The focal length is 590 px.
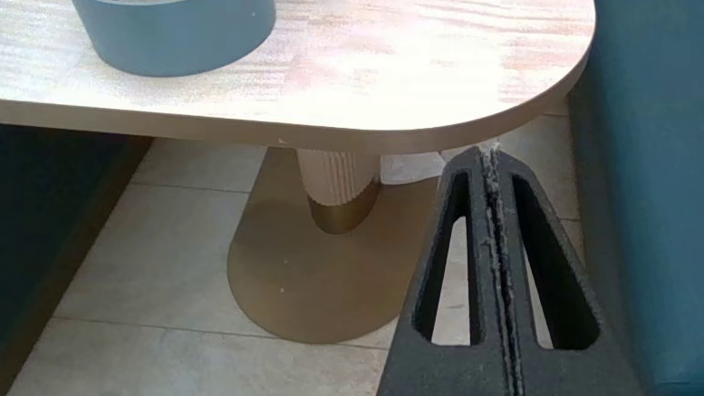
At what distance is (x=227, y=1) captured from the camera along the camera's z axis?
1.165ft

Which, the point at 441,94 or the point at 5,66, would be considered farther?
the point at 5,66

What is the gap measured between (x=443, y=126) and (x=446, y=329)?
2.635 ft

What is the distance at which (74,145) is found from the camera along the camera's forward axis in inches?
43.65

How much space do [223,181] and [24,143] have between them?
0.418m

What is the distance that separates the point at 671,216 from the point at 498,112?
0.435 m

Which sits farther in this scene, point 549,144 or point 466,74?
point 549,144

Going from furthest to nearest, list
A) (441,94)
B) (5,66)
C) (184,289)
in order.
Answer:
(184,289)
(5,66)
(441,94)

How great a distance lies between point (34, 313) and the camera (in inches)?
42.20

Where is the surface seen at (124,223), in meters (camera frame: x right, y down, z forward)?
(-0.460, 0.052, 1.267)

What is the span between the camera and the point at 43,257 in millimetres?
1073

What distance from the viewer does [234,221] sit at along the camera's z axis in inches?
49.11

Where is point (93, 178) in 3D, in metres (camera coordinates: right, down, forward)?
(-0.486, -0.037, 1.186)

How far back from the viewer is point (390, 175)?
1.240 metres

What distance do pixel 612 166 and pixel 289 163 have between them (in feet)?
2.484

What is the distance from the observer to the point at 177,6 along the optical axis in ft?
1.125

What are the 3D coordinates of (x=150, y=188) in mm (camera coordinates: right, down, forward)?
(-427, -22, 1325)

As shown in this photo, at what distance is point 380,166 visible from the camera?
4.040 ft

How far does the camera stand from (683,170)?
0.689 meters

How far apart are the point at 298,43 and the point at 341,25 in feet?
0.111

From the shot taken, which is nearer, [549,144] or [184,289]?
[184,289]

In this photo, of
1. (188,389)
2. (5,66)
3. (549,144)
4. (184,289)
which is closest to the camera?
(5,66)

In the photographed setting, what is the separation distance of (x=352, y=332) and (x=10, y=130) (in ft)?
2.046
